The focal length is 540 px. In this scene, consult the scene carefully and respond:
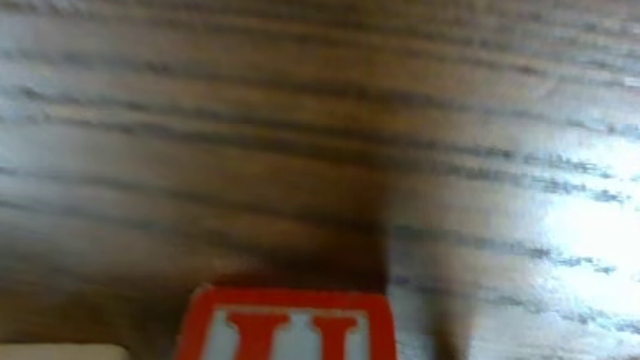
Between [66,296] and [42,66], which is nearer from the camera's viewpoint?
[42,66]

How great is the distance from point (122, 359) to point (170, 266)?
0.023 m

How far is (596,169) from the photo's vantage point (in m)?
0.069

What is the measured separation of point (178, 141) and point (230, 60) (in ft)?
0.044

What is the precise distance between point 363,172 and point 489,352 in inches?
1.65

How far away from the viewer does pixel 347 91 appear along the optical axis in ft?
0.213

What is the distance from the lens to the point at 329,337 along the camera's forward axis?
0.074 meters

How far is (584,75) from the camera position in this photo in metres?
0.063

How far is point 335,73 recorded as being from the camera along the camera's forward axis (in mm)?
64

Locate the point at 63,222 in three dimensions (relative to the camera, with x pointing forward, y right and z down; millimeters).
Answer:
(78, -38, 6)

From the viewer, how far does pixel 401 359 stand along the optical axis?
9.1cm

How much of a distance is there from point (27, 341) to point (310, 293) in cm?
5.4

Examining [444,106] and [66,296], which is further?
[66,296]

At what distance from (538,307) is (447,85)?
0.135 ft

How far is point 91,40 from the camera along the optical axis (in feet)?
0.206

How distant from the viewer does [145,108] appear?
0.221ft

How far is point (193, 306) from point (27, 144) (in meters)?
0.032

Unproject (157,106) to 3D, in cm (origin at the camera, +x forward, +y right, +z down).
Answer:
(6.7, -2.0, -0.9)

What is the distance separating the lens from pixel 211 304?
78mm

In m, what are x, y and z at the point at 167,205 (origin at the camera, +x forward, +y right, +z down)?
(0.075, -0.022, 0.004)
